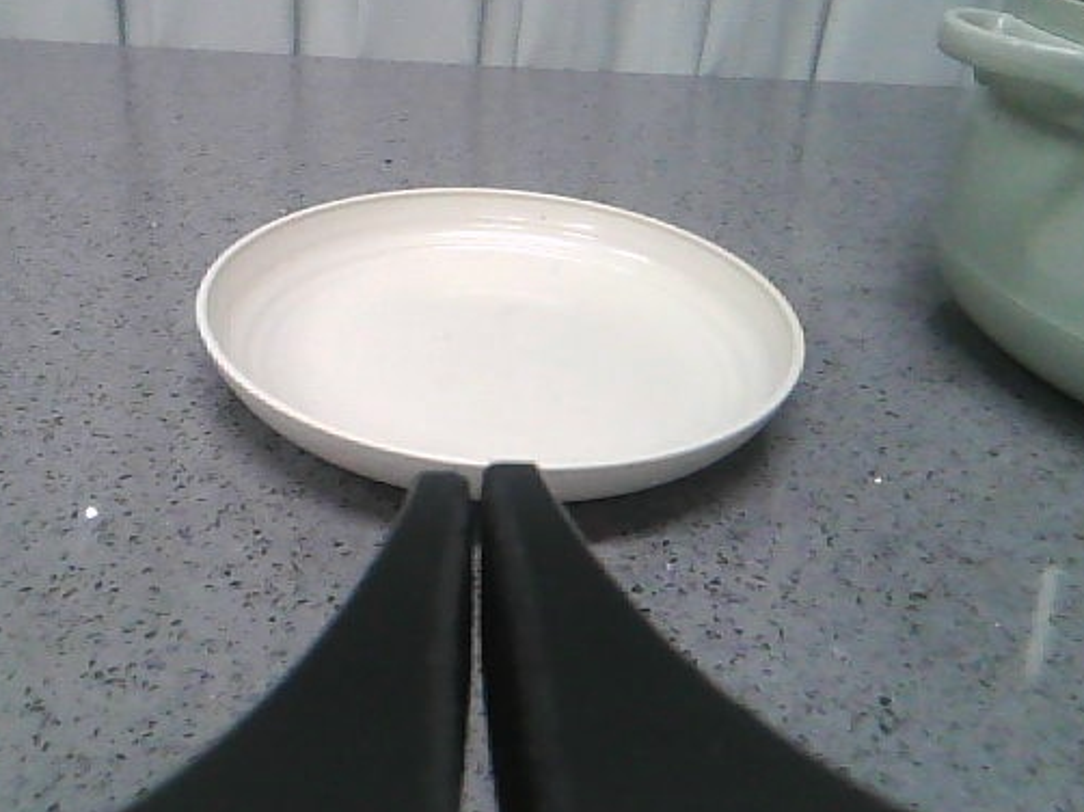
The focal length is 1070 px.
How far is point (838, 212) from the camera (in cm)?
52.6
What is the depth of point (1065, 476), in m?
0.329
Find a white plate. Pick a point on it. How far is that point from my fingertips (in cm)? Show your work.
Where the fingertips would meet: pixel (471, 537), depth ≈ 12.0 cm
White plate: pixel (502, 335), depth ≈ 37.6 cm
Ahead = object depth - fingertip depth = 37.6 - 12.0 = 25.6 cm
Right of the fingertips ≈ 1.1 cm
Down from the fingertips ≈ -0.7 cm
Straight-line distance = sqrt(ahead^2 + right^2 + down^2) = sqrt(25.6^2 + 1.1^2 + (-0.7)^2) = 25.6 cm
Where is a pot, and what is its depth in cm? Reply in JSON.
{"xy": [1080, 186], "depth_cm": 32.7}
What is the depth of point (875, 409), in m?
0.358
